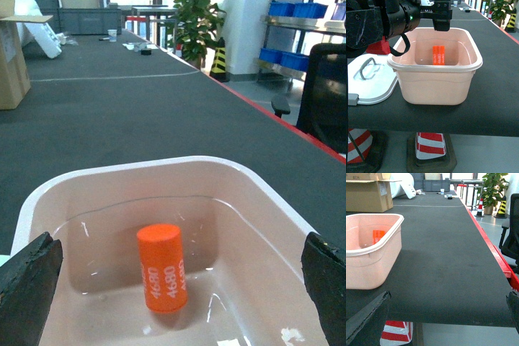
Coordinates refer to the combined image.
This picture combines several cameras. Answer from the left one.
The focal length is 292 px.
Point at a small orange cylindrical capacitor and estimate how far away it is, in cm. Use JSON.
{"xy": [163, 268], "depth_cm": 30.3}
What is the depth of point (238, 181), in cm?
31.5
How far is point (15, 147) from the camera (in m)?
0.70
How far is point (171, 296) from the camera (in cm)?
30.9
